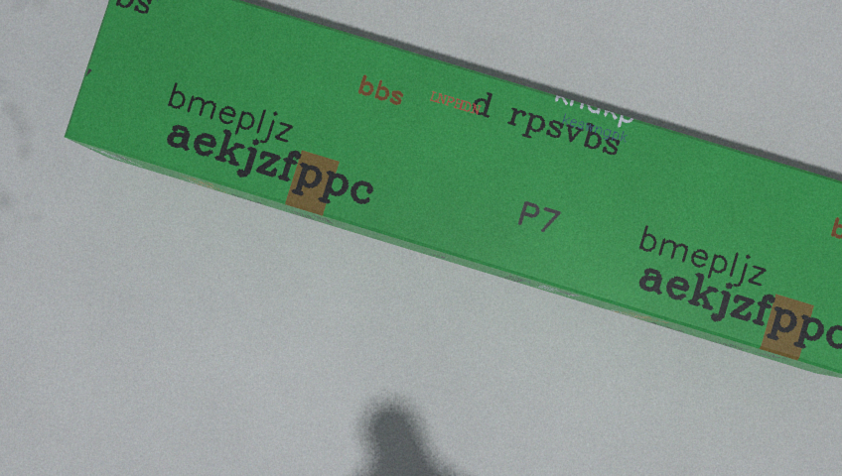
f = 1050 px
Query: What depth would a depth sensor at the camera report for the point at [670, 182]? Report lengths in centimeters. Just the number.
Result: 26.0
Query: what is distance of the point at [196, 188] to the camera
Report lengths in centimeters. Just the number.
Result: 30.0
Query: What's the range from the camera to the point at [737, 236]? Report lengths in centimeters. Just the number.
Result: 25.9
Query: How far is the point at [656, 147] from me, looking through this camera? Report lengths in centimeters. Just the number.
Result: 26.0
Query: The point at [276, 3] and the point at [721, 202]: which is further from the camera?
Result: point at [276, 3]
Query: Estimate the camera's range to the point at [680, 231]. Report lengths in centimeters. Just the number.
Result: 25.9
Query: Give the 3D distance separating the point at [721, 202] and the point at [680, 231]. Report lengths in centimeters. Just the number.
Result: 1.2
